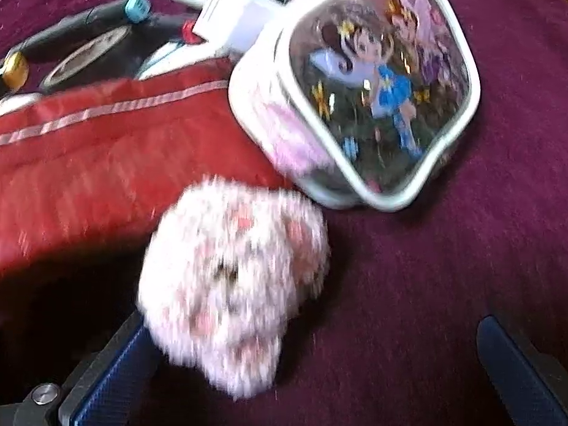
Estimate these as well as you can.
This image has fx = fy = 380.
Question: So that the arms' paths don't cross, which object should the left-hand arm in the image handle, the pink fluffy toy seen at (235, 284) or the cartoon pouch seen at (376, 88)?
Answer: the pink fluffy toy

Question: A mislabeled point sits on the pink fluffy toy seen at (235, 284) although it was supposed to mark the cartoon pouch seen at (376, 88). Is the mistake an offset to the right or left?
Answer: left

